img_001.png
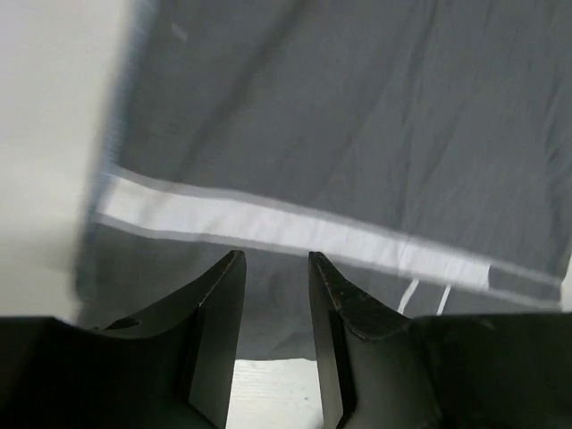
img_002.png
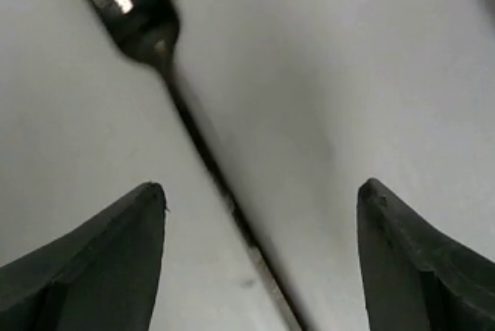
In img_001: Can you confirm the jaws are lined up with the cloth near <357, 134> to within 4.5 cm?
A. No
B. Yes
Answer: A.
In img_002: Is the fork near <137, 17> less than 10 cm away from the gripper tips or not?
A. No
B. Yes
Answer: B.
